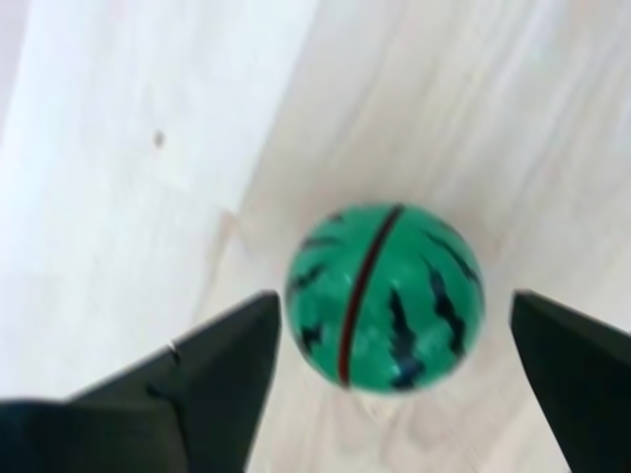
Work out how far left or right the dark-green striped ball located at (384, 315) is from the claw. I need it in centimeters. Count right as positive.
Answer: -0.4
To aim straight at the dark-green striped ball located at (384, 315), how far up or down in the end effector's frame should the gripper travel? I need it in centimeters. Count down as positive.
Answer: +0.2
